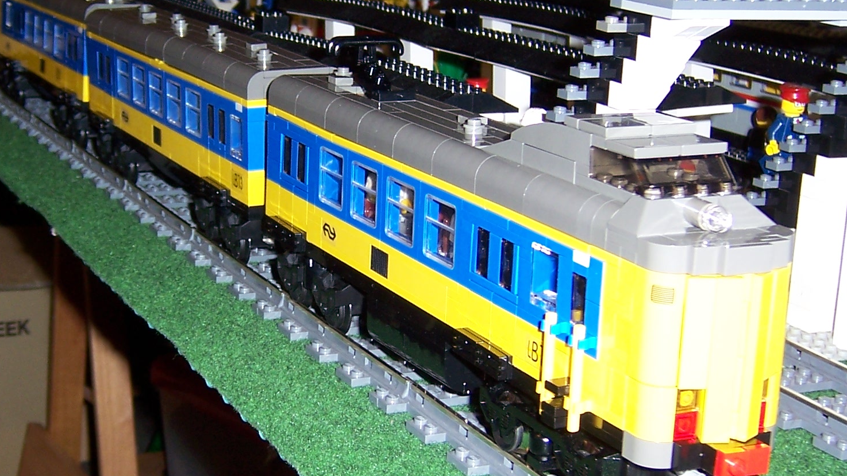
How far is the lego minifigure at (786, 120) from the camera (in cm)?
68.5
